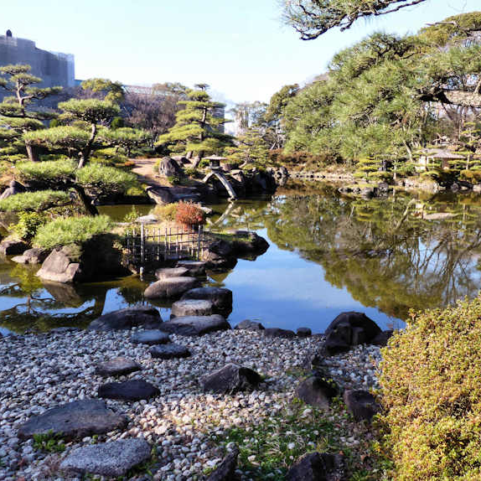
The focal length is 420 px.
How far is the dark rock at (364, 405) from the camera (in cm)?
362.5
